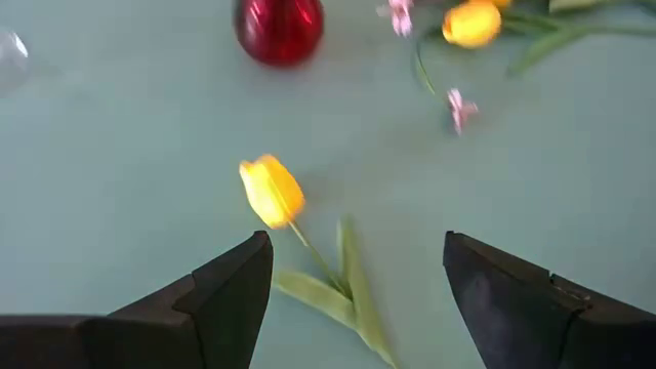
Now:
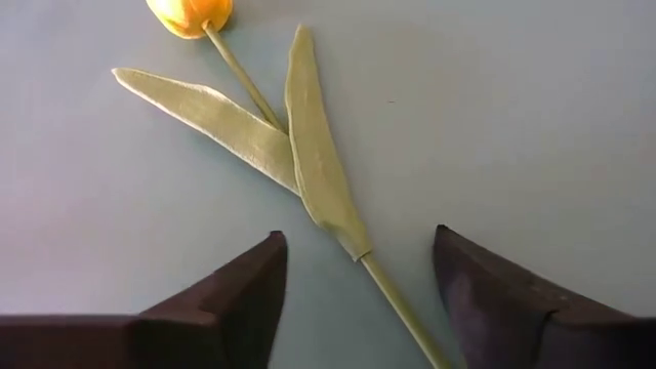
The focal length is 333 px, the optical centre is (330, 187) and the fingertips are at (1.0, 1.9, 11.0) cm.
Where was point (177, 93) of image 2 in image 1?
[293, 281]
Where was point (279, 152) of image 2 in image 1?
[348, 311]
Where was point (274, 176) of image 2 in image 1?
[346, 327]
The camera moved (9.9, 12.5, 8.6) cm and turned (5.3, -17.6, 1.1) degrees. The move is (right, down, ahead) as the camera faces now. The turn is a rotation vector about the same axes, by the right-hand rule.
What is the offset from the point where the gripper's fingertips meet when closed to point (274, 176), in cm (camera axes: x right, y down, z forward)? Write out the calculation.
Same point in image 1: (346, 327)
Lens distortion: small
Without the rotation = (346, 327) rotated by (-5.3, 17.6, -1.1) degrees = (460, 375)
Parallax in y = 375 - 176 = 199 px
Pixels from centre = 375 - 187 = 188 px
Depth = (focal length · move down - pixels from centre · move ahead) / parallax = (333 · 12.5 - 188 · 8.6) / 199 = (4162.5 - 1616.8) / 199 = 2545.7 / 199 = 12.8 cm
Right of the camera = (x - centre x) · depth / focal length = (274 - 330) · 12.8 / 333 = -2.2 cm
Down from the camera = (y - centre y) · depth / focal length = (176 - 187) · 12.8 / 333 = -0.4 cm
From the fingertips = (right, down, depth) - fingertips = (-2.2, -0.4, 12.8) - (1.0, 1.9, 11.0) = (-3.2, -2.3, 1.8) cm
Would the fingertips close on that exact spot? no
